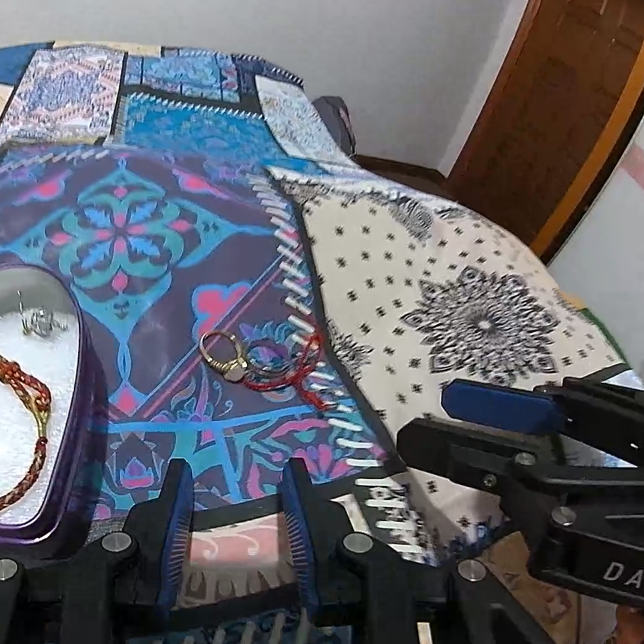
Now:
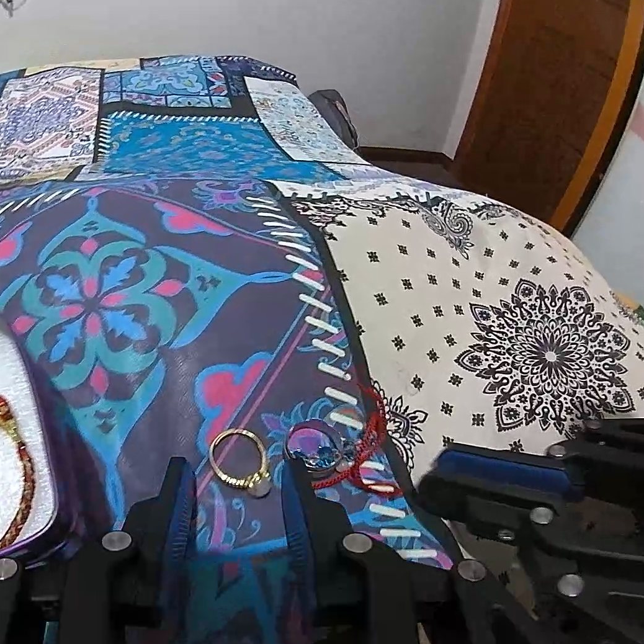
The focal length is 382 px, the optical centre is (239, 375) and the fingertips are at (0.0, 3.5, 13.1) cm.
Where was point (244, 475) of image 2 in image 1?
[223, 364]
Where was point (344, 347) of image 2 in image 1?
[307, 290]
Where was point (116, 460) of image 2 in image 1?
[128, 339]
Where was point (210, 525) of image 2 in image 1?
[196, 397]
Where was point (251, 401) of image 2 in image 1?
[233, 314]
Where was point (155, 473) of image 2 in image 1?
[155, 350]
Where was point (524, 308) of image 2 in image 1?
[466, 287]
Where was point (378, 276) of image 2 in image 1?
[342, 246]
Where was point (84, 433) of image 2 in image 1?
[102, 321]
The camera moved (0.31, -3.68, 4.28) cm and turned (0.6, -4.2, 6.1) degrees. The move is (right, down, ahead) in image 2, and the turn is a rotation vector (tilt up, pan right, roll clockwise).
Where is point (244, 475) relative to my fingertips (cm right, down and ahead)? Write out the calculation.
In image 1: (223, 364)
Lens distortion: small
Without the rotation = (223, 364) rotated by (-0.6, 4.2, -6.1) degrees = (250, 368)
Parallax in y = 368 - 475 = -107 px
Pixels from centre = 368 - 375 = -7 px
Depth = (focal length * move down - pixels from centre * move ahead) / parallax = (382 * (-3.68) - (-7) * 4.28) / (-107) = (-1405.76 - (-29.96)) / (-107) = -1375.8 / (-107) = 12.9 cm
Right of the camera = (x - centre x) * depth / focal length = (244 - 239) * 12.9 / 382 = 0.2 cm
Down from the camera = (y - centre y) * depth / focal length = (475 - 375) * 12.9 / 382 = 3.4 cm
From the fingertips = (right, down, depth) - fingertips = (0.2, 3.4, 12.9) - (0.0, 3.5, 13.1) = (0.2, -0.1, -0.2) cm
Between the fingers? yes
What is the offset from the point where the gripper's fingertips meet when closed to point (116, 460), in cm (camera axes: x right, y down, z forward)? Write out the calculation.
In image 1: (128, 339)
Lens distortion: small
Without the rotation = (128, 339) rotated by (-0.6, 4.2, -6.1) degrees = (155, 354)
Parallax in y = 354 - 460 = -106 px
Pixels from centre = 354 - 375 = -21 px
Depth = (focal length * move down - pixels from centre * move ahead) / parallax = (382 * (-3.68) - (-21) * 4.28) / (-106) = (-1405.76 - (-89.88)) / (-106) = -1315.88 / (-106) = 12.4 cm
Right of the camera ≈ -4.2 cm
Down from the camera ≈ 3.0 cm
From the fingertips = (right, down, depth) - fingertips = (-4.2, 3.0, 12.4) - (0.0, 3.5, 13.1) = (-4.2, -0.5, -0.7) cm
Between the fingers? maybe
